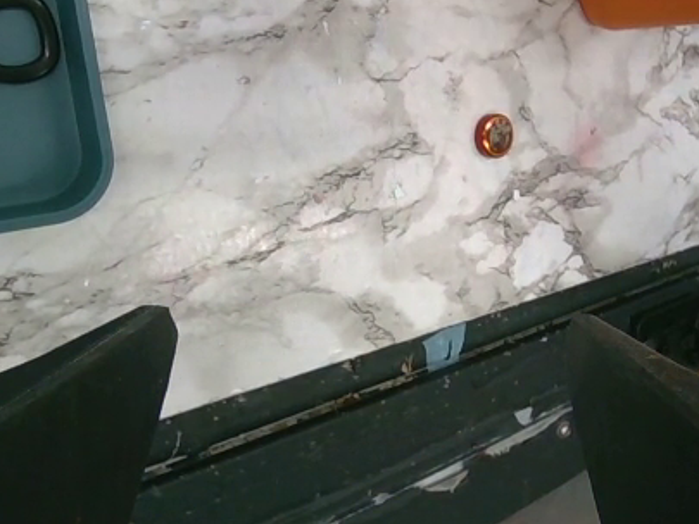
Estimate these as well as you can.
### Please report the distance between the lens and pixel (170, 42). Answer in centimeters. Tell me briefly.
It's about 28.8 centimetres away.

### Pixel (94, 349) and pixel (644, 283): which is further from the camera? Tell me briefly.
Looks like pixel (644, 283).

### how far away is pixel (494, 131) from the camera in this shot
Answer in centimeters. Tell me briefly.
39.3 centimetres or so.

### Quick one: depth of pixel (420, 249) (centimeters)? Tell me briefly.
Somewhere near 38.4 centimetres.

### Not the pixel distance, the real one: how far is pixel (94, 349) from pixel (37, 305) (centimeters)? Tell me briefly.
Close to 18.0 centimetres.

